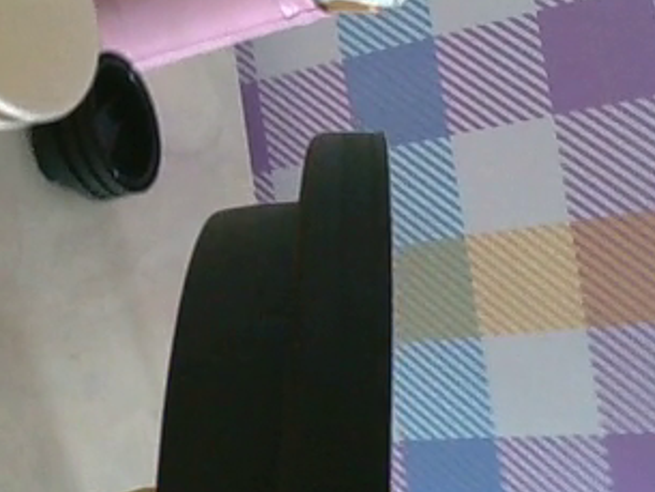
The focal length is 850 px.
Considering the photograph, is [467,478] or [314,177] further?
[467,478]

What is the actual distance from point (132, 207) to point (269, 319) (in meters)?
0.519

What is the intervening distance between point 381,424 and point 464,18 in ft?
2.321

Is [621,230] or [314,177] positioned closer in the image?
[314,177]

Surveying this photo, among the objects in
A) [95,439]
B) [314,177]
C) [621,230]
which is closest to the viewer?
[314,177]

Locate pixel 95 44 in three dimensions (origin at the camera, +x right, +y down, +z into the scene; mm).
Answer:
(-96, -83, 339)

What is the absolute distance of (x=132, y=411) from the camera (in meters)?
0.554

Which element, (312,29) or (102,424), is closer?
(102,424)

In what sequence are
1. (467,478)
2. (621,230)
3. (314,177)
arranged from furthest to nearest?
(467,478)
(621,230)
(314,177)

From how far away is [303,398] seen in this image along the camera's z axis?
68mm

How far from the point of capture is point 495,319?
740 mm

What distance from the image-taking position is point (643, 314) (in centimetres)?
69.3

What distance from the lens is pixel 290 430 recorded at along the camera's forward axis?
67 mm

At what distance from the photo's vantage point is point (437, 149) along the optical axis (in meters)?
0.750

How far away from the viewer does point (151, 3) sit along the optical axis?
0.543 metres

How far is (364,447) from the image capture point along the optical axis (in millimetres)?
66

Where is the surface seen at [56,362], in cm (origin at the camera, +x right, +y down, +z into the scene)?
(-16.2, 7.0, 49.6)

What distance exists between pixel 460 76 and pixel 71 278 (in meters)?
0.389

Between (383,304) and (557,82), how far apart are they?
0.675 m

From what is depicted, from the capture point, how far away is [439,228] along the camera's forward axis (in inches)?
29.67

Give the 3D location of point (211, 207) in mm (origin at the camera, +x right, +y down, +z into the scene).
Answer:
(-94, -31, 678)

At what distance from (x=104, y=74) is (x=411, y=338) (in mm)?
388

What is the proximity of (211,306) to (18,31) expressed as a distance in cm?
25.4
